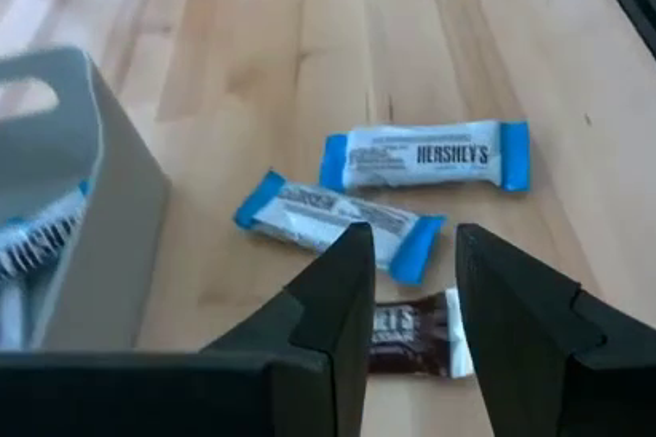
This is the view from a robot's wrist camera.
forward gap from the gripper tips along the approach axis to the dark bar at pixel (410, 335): 6 cm
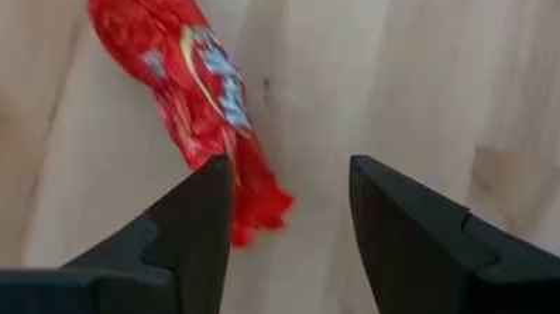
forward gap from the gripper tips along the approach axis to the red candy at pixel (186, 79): 2 cm
